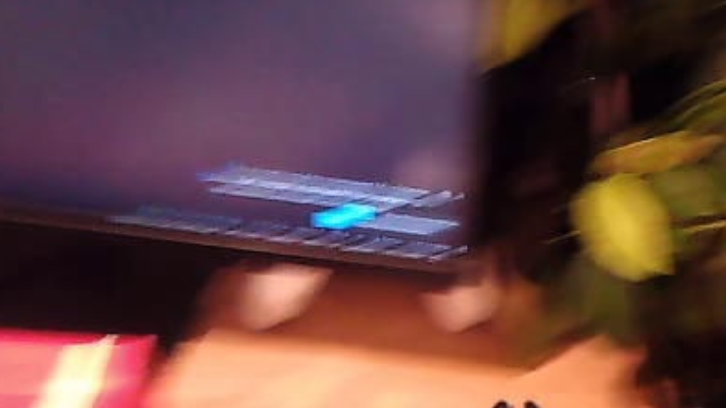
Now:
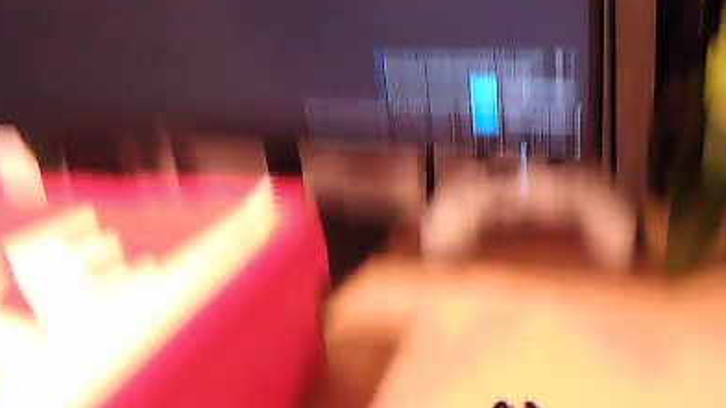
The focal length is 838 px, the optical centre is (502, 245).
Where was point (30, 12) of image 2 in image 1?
out of view
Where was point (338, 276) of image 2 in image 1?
[159, 363]
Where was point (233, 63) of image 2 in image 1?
[21, 163]
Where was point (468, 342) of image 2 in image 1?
out of view
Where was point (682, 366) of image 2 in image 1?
out of view
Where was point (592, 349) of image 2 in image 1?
out of view
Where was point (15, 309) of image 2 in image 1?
out of view
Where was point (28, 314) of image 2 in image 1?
out of view
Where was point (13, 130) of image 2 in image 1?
out of view
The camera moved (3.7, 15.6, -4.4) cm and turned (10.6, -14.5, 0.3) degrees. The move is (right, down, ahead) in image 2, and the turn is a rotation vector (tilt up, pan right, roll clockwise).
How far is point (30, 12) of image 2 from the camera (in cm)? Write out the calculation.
In image 1: out of view, so can't triangulate
Estimated depth ~ 54.9 cm
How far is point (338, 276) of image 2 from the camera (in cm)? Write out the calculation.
In image 1: (159, 363)
Lens distortion: small
With the camera's turn undone = (159, 363) rotated by (-10.6, 14.5, -0.3) degrees = (380, 515)
Shift in y = 515 - 276 = 239 px
Pixels from centre = 515 - 245 = 270 px
Depth = (focal length * move down - pixels from centre * move ahead) / shift = (838 * 15.6 - 270 * (-4.4)) / 239 = (13072.8 - (-1188)) / 239 = 14260.8 / 239 = 59.7 cm
